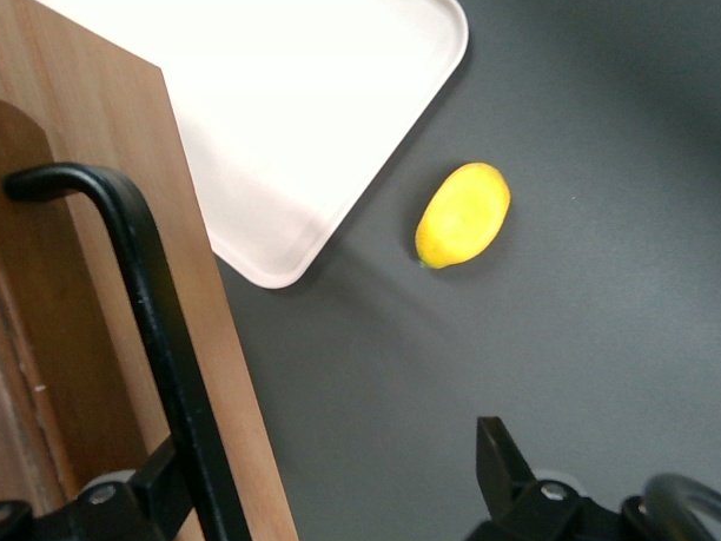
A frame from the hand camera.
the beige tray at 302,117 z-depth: 37.1 centimetres.
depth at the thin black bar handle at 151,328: 11.6 centimetres.
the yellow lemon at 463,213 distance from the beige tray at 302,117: 15.5 centimetres.
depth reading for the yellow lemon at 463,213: 32.6 centimetres.
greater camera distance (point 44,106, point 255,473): Point 255,473.
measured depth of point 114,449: 14.0 centimetres.
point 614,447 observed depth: 37.5 centimetres.
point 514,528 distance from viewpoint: 7.9 centimetres.
